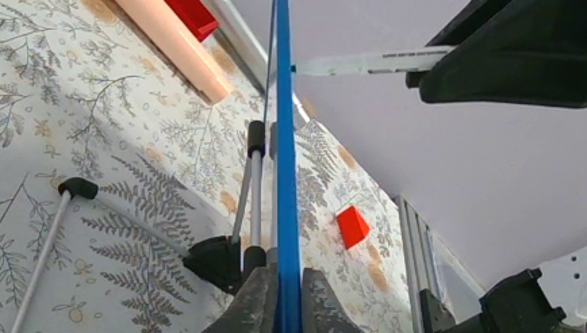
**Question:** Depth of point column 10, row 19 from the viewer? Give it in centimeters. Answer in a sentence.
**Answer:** The range from the camera to point column 10, row 19 is 41.5 centimeters.

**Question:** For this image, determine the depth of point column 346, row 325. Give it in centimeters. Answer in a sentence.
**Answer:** Point column 346, row 325 lies at roughly 10.1 centimeters from the camera.

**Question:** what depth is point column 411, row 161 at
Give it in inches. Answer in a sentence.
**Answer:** Measured from the camera, point column 411, row 161 is 35.3 inches away.

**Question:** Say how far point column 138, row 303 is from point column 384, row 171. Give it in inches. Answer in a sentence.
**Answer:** Going straight from point column 138, row 303 to point column 384, row 171 covers 24.0 inches.

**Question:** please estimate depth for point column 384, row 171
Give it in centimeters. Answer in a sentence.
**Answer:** From the lens, point column 384, row 171 is about 90.5 centimeters away.

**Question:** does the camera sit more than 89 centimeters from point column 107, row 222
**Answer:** no

